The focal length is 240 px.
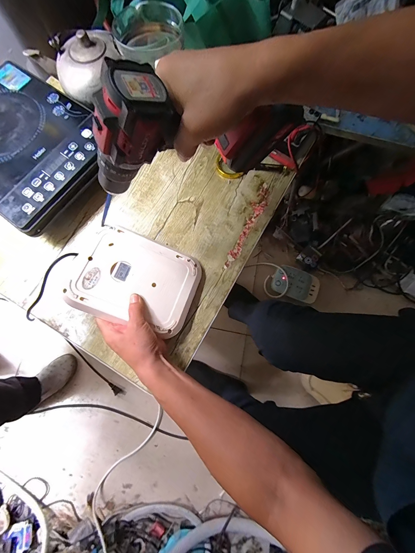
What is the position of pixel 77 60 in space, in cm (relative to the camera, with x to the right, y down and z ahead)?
(-26.4, -43.9, 49.0)

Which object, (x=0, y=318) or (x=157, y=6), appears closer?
(x=157, y=6)

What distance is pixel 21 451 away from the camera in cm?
81.9

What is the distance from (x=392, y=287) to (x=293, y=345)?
2.544 feet

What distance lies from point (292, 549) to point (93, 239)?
0.495 m

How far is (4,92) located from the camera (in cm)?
53.1

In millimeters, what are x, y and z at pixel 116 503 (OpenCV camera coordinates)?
(-292, 731, 771)

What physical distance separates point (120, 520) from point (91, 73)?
121.7 centimetres

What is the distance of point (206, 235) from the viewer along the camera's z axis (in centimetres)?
50.1

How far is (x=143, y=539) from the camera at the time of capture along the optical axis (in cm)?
74.9

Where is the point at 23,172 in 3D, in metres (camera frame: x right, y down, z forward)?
(-0.359, -0.203, 0.471)

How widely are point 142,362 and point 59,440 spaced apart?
29.98 inches

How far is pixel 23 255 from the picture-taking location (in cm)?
50.3

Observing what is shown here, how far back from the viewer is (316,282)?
93.5cm

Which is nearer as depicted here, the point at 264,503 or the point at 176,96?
the point at 176,96

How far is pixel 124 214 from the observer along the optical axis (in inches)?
20.08

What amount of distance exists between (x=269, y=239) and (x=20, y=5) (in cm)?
92.9

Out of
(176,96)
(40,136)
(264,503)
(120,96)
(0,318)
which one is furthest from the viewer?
(0,318)

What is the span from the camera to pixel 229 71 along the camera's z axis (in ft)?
0.675

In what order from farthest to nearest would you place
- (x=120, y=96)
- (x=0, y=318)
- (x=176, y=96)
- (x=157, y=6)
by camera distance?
(x=0, y=318) > (x=157, y=6) > (x=176, y=96) > (x=120, y=96)

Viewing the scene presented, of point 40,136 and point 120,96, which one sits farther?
point 40,136

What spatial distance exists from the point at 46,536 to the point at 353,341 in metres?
1.057

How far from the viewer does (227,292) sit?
1.561ft
